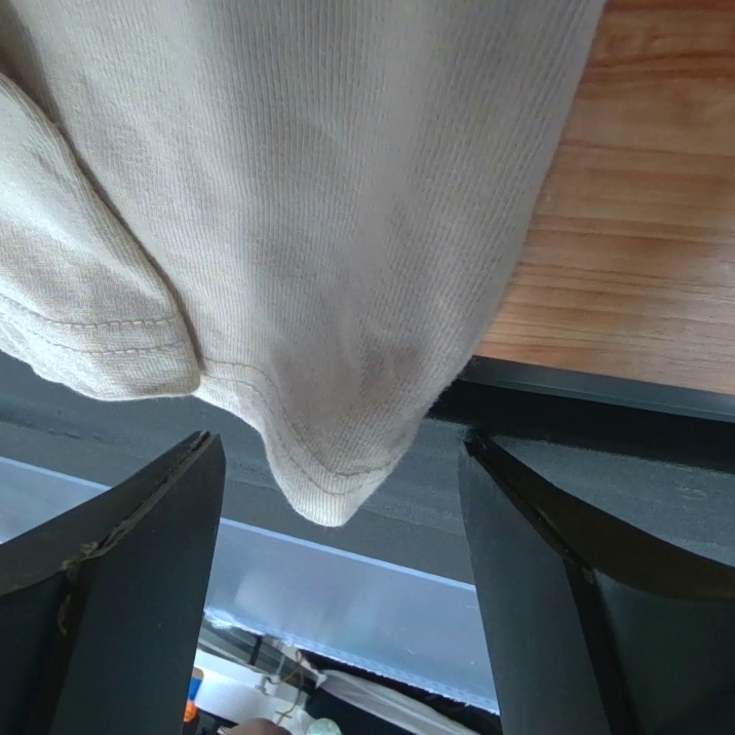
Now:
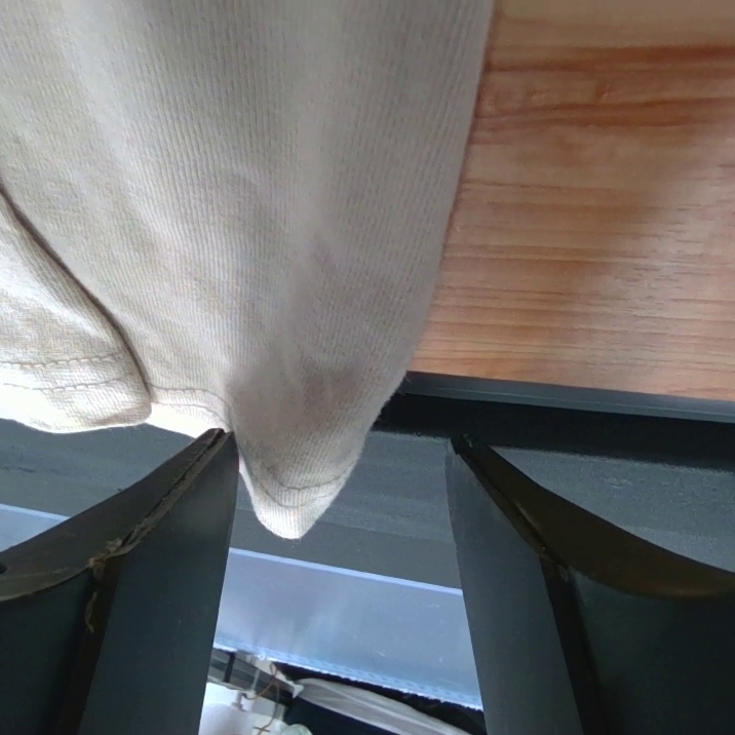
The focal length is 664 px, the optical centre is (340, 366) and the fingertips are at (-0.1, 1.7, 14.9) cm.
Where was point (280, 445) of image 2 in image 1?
[331, 428]
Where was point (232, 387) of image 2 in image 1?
[282, 364]
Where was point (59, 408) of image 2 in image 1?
[106, 373]
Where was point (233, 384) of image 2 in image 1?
[284, 361]
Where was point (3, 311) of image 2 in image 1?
[59, 266]
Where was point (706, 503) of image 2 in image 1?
out of view
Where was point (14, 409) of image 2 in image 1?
[63, 371]
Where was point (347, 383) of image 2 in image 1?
[411, 362]
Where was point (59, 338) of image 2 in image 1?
[113, 297]
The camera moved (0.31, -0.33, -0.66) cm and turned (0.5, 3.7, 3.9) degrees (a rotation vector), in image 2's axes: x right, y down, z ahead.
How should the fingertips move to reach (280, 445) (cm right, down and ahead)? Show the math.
Same point in image 1: (331, 428)
Lens distortion: small
Corrected for the turn = (331, 428) rotated by (-0.5, -3.7, -3.9) degrees = (292, 436)
Disparity in x = 292 − 280 = 12 px
Pixels from centre = 292 − 340 = -48 px
Depth = (focal length × move right − pixels from centre × move ahead) ÷ disparity = (664 × 0.31 − (-48) × (-0.66)) ÷ 12 = (205.84 − 31.68) ÷ 12 = 174.16 ÷ 12 = 14.5 cm
Right of the camera = (x − centre x) × depth ÷ focal length = (280 − 340) × 14.5 ÷ 664 = -1.3 cm
Down from the camera = (y − centre y) × depth ÷ focal length = (445 − 366) × 14.5 ÷ 664 = 1.7 cm
From the fingertips = (right, down, depth) − fingertips = (-1.3, 1.7, 14.5) − (-0.1, 1.7, 14.9) = (-1.2, 0.0, -0.4) cm
Between the fingers? yes
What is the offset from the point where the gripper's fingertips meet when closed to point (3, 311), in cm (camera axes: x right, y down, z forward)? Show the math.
Same point in image 1: (59, 266)
Lens distortion: small
Corrected for the turn = (59, 266) rotated by (-0.5, -3.7, -3.9) degrees = (1, 290)
Disparity in y = 290 − 311 = -21 px
Pixels from centre = 290 − 366 = -76 px
Depth = (focal length × move down − pixels from centre × move ahead) ÷ disparity = (664 × (-0.33) − (-76) × (-0.66)) ÷ (-21) = (-219.12 − 50.16) ÷ (-21) = -269.28 ÷ (-21) = 12.8 cm
Right of the camera = (x − centre x) × depth ÷ focal length = (3 − 340) × 12.8 ÷ 664 = -6.5 cm
Down from the camera = (y − centre y) × depth ÷ focal length = (311 − 366) × 12.8 ÷ 664 = -1.1 cm
From the fingertips = (right, down, depth) − fingertips = (-6.5, -1.1, 12.8) − (-0.1, 1.7, 14.9) = (-6.4, -2.8, -2.1) cm
Between the fingers? no
